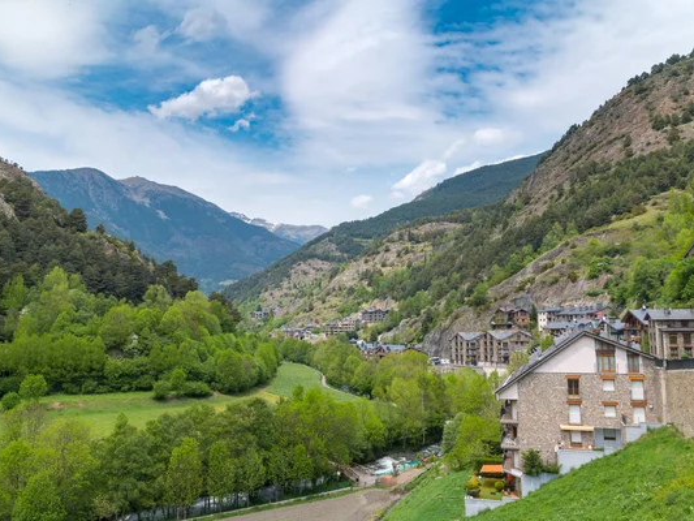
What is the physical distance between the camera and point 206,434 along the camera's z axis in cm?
5712

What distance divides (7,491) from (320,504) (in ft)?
96.5

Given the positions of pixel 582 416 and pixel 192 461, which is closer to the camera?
pixel 582 416

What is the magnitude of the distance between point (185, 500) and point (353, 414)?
80.1 ft

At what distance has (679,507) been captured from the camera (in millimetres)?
21046

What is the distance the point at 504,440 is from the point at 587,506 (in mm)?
11944

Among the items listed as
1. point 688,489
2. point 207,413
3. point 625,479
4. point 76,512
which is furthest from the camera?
point 207,413

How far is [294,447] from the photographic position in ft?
202

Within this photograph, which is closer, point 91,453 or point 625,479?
point 625,479

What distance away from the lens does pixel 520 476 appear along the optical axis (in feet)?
120

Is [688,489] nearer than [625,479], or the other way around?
[688,489]

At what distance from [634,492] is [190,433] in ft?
145

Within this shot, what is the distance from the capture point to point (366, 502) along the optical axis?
57.8 m

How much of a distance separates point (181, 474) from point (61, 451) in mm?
10749

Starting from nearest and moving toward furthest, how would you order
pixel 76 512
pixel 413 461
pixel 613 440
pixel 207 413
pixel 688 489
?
1. pixel 688 489
2. pixel 613 440
3. pixel 76 512
4. pixel 207 413
5. pixel 413 461

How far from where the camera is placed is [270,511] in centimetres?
5601

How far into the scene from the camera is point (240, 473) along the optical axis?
181 feet

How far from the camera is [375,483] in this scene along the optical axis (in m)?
65.6

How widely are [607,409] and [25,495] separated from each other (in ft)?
144

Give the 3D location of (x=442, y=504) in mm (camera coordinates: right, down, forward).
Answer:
(7449, 19161, 42574)

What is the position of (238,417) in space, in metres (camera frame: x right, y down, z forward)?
(-11.82, 17.16, 59.17)

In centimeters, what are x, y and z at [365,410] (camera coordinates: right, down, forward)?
(260, 2162, 7789)

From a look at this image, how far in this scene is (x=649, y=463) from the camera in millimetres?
28785
